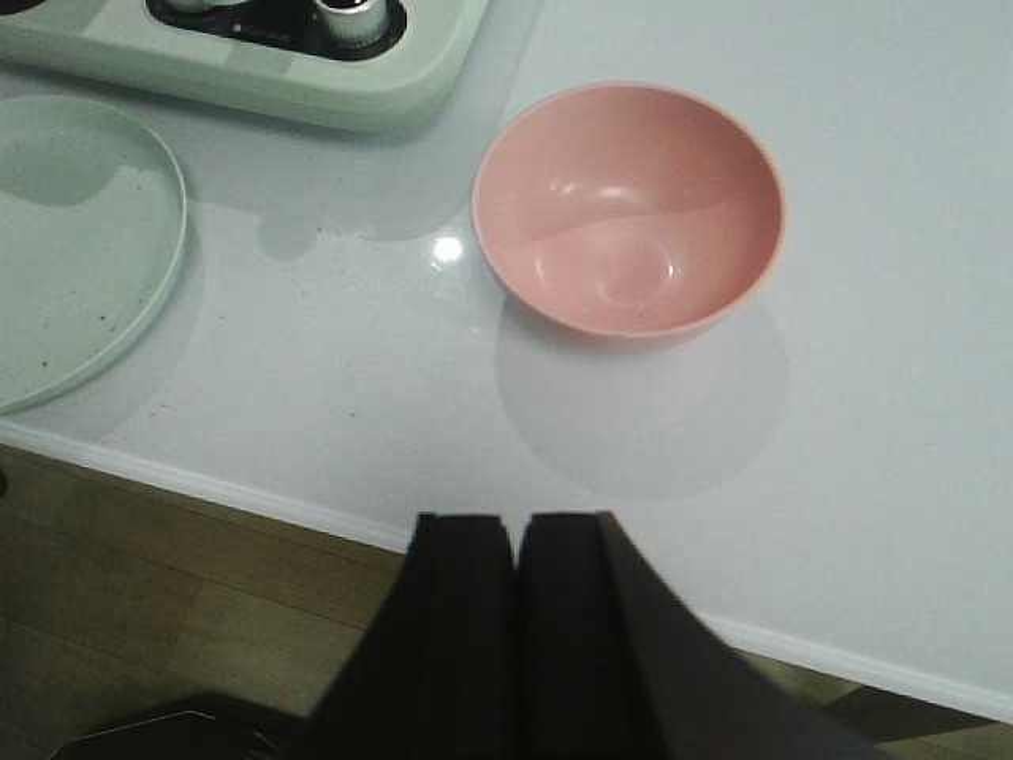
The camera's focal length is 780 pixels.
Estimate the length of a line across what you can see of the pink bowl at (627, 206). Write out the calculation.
True size ~ 13.1 cm
Opposite edges: (472, 209), (782, 209)
Apparent size = 782 - 472 = 310 px
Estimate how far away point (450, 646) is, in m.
0.081
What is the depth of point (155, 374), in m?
0.369
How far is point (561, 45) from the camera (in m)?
0.456
